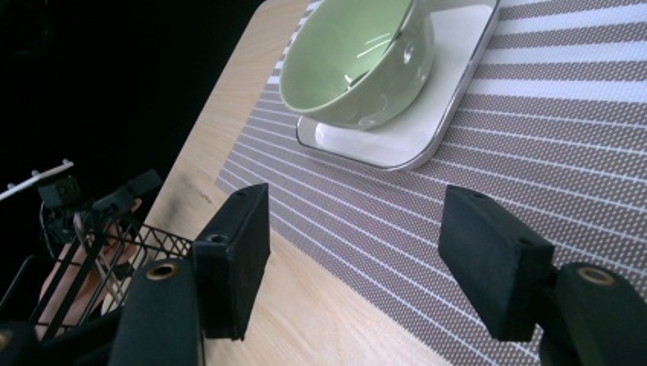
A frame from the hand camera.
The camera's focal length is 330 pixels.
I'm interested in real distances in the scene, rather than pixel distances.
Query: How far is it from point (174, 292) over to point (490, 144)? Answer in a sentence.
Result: A straight line from point (174, 292) to point (490, 144) would be 7.5 inches long.
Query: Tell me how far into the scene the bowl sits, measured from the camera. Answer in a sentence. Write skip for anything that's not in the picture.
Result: The bowl has a depth from the camera of 11.2 inches.
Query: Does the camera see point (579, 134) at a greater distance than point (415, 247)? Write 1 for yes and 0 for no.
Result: 0
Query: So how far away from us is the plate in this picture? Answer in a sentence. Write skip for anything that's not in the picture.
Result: The distance between the lens and the plate is 9.2 inches.
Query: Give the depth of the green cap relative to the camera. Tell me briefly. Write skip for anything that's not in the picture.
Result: skip
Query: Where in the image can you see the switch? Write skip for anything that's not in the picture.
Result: skip
